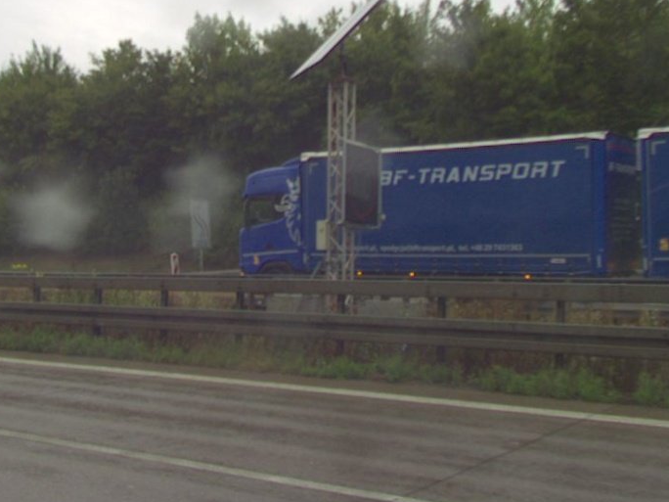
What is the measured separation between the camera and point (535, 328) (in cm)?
1082

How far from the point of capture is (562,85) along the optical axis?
3858cm

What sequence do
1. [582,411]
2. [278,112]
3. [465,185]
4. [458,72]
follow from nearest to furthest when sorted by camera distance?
[582,411], [465,185], [458,72], [278,112]

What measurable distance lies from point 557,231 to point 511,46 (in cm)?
1522

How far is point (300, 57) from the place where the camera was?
1743 inches

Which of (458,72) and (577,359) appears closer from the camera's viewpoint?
(577,359)

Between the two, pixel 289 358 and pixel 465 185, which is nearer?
pixel 289 358

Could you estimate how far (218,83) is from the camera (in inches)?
1788

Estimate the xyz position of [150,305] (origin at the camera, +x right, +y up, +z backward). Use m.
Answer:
(-2.74, -0.80, -14.34)

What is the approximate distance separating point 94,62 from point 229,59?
12486 millimetres

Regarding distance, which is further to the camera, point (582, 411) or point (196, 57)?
point (196, 57)

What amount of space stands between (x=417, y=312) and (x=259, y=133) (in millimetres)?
32100

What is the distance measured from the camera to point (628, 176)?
2288 cm

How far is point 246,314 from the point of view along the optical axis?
12602mm

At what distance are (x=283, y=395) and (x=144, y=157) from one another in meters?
37.2

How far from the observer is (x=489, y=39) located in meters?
41.4

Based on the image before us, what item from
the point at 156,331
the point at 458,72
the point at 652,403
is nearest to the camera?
the point at 652,403

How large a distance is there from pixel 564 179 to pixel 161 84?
29.2m

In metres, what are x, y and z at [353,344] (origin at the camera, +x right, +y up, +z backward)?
(0.20, -1.10, -11.99)

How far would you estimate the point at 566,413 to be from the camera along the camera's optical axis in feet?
31.1

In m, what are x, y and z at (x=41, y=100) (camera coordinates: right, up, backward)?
(-16.15, 8.16, -52.29)

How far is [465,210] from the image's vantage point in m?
24.7

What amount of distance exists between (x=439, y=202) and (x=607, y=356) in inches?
548
